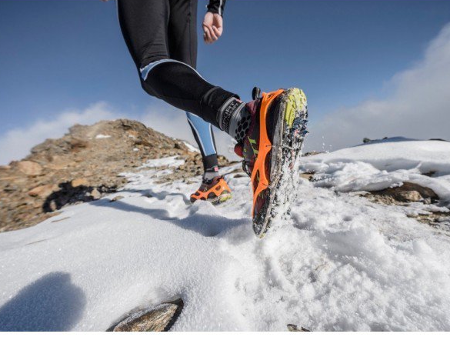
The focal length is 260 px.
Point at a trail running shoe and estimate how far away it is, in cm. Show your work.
Pixel: (274, 152)
Edge pixels: (261, 237), (280, 89)
Size in the image = √((280 − 261)² + (237 − 89)²) = 149 px
Actual size ≈ 27.0 cm
Distance = focal length × actual size ÷ size in the image = 260 × 27.0 ÷ 149 = 47.1 cm
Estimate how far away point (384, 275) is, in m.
0.368
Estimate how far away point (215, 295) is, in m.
0.362
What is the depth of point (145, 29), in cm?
58.4
